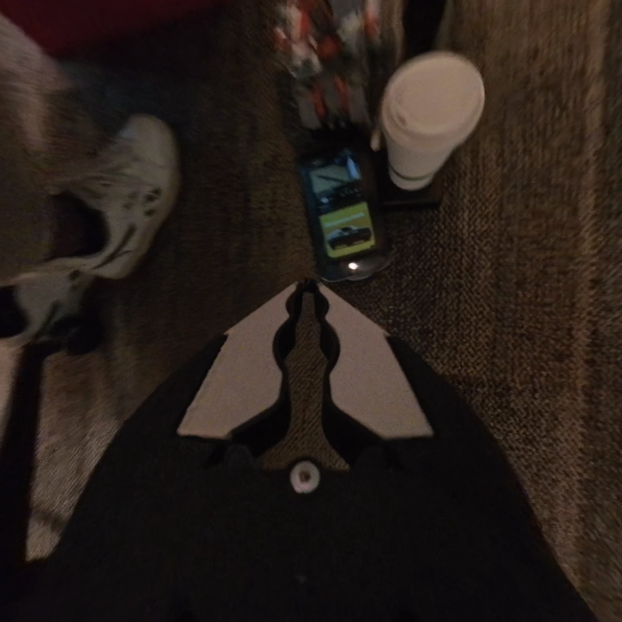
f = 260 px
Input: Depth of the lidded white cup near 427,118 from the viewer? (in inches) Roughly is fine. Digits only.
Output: 9
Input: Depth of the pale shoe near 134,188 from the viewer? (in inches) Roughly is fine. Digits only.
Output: 15
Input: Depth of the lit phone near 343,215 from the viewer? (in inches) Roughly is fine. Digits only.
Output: 13
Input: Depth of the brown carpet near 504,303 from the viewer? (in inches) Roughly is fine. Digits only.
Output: 13
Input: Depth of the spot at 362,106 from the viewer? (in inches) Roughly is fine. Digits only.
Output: 11
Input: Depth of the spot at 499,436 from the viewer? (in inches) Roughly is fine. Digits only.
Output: 13
